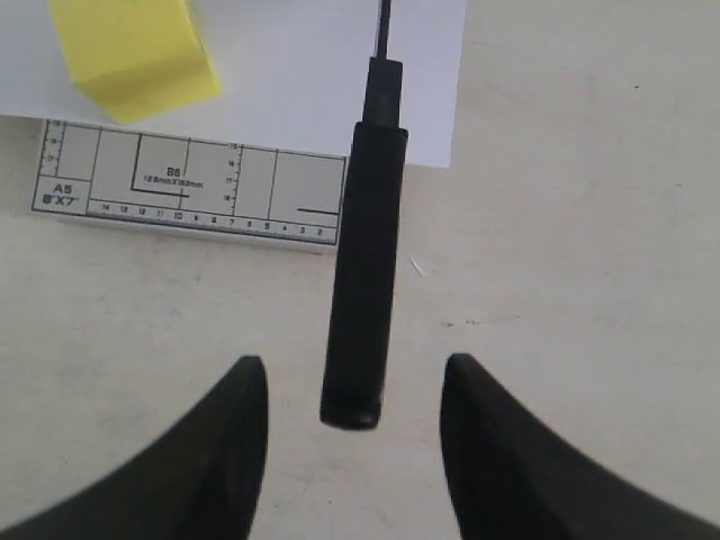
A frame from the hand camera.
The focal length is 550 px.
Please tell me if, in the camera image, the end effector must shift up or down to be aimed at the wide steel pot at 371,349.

No wide steel pot visible.

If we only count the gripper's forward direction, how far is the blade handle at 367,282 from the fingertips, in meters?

0.057 metres.

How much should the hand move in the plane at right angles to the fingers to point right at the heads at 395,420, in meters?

Heads not visible.

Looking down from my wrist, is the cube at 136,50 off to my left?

Yep.

